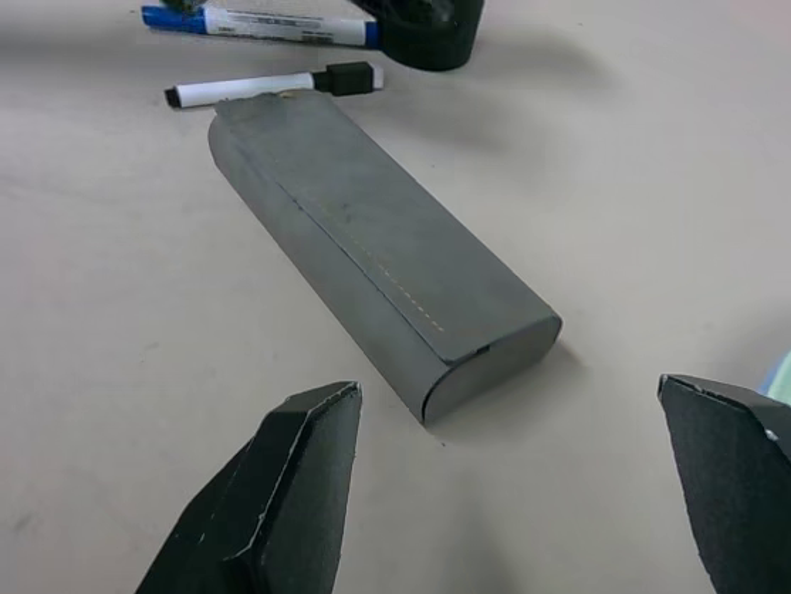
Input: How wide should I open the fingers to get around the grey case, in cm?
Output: Approximately 5.1 centimetres.
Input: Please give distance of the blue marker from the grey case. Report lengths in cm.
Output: Approximately 18.7 centimetres.
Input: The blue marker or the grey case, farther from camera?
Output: The blue marker.
